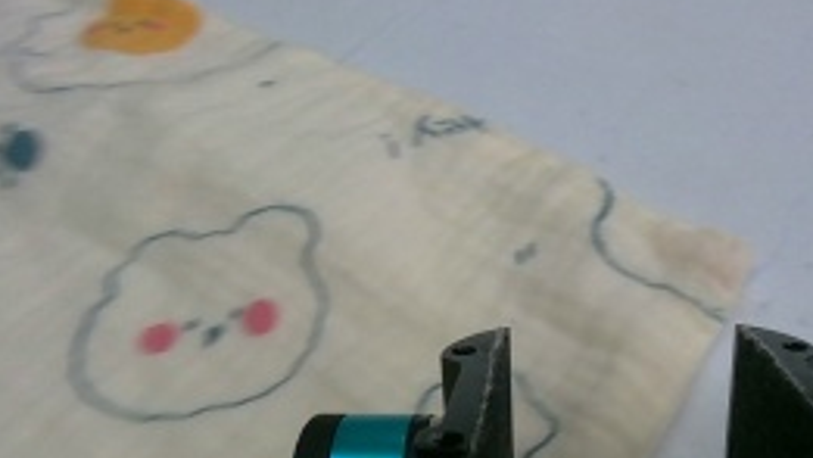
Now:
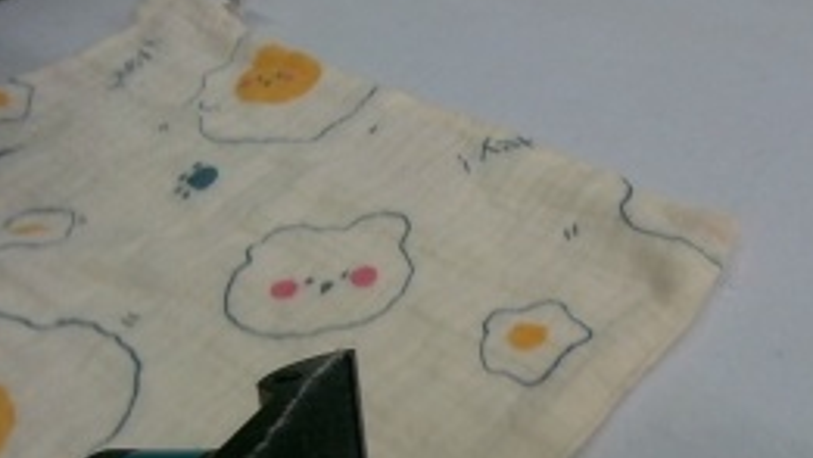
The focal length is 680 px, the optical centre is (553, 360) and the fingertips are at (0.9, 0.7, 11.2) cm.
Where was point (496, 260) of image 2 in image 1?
[432, 294]
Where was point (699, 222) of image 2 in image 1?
[695, 259]
